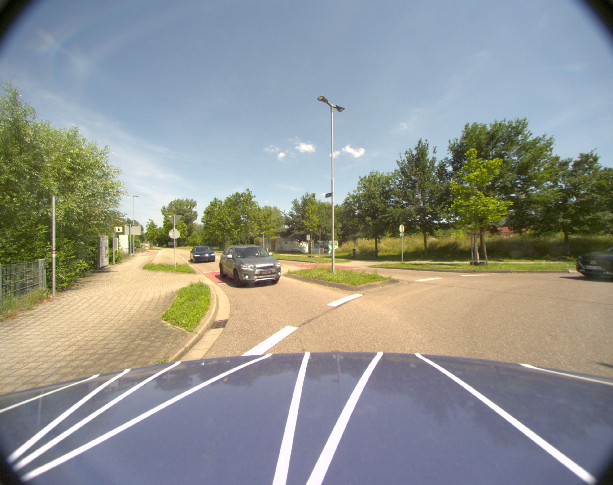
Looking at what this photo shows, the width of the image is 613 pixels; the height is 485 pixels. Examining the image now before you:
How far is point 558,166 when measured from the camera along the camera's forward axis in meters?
19.9

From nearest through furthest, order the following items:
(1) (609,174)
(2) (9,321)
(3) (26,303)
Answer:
(2) (9,321)
(3) (26,303)
(1) (609,174)

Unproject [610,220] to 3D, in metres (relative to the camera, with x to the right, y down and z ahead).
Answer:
(22.38, -1.82, 15.93)

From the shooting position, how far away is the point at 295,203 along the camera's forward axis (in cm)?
3828

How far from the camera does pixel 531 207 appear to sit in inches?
686

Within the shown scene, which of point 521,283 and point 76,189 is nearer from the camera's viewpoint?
point 76,189

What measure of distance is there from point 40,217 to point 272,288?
7841 mm

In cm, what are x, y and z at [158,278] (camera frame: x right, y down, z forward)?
(-760, 172, 1094)

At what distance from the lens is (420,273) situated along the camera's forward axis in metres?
12.5

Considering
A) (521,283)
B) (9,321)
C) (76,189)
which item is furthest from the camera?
(521,283)

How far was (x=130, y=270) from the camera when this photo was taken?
1348 cm

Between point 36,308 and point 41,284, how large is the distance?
47.9 inches

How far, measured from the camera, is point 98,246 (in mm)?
13147

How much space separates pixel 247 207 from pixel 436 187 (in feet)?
99.0

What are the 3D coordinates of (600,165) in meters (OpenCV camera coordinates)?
(24.23, -6.54, 17.79)

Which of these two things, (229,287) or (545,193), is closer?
(229,287)

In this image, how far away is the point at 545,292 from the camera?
697cm

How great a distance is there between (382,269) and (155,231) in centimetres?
8918

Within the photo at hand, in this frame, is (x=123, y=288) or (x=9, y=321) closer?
(x=9, y=321)

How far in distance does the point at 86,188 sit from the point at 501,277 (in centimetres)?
1850

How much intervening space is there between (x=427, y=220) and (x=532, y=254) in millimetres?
11443

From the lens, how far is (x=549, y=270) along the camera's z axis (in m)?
11.0

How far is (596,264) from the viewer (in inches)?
337
